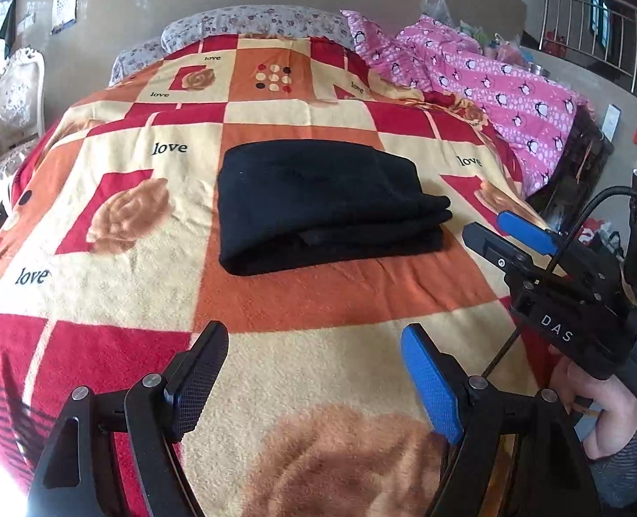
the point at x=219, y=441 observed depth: 114 mm
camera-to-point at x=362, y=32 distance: 812 mm
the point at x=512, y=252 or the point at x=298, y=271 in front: The point at x=512, y=252
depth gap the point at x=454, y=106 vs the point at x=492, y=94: 148 mm
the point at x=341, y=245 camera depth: 202 mm
